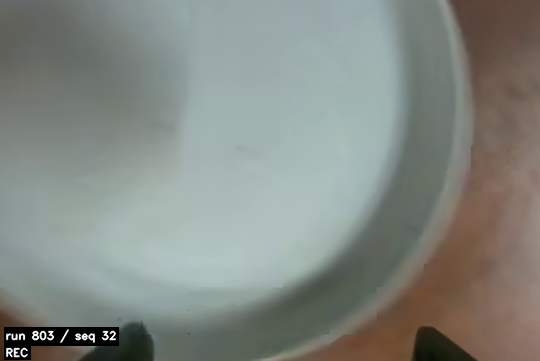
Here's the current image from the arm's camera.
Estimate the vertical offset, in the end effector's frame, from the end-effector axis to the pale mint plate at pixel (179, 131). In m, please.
0.011 metres up
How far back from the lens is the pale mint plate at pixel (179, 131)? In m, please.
0.178 metres
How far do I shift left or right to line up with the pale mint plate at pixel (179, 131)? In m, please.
0.037 metres to the left
